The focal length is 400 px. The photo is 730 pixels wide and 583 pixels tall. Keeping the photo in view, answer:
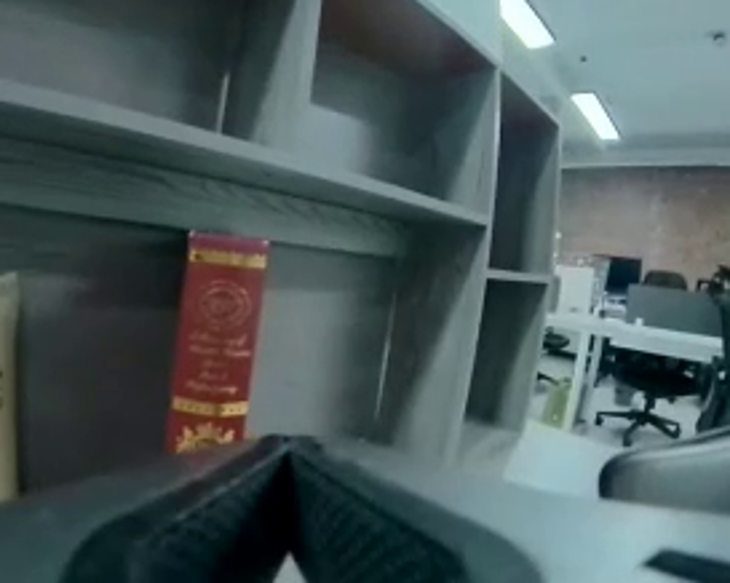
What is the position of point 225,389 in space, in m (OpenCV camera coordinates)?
(-0.084, 0.062, 0.239)

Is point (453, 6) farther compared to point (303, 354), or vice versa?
point (453, 6)

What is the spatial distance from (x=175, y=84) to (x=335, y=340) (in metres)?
0.360

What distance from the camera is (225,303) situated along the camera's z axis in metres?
0.233

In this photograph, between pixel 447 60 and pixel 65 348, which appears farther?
pixel 447 60

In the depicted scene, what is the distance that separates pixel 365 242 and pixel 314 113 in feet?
0.566

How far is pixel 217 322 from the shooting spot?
0.232 m

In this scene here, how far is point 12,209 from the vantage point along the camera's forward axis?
240 millimetres

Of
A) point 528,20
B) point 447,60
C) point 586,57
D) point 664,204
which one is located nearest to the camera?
point 447,60

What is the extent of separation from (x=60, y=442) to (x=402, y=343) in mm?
437

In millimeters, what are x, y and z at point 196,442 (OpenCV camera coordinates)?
(-103, 98, 236)

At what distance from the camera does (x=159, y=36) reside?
0.975 ft

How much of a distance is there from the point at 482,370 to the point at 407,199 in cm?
48.0

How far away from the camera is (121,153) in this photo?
0.257 metres

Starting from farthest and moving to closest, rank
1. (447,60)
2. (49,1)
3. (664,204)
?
(664,204), (447,60), (49,1)

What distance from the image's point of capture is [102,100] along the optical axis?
0.276m

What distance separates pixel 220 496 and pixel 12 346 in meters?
0.297

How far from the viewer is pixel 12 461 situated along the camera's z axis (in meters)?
0.251

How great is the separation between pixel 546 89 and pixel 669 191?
1.898m

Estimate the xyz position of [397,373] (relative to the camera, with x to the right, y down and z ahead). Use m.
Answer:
(0.047, 0.117, 0.586)

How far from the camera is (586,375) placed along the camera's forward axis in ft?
9.195

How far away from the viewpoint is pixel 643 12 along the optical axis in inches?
86.02
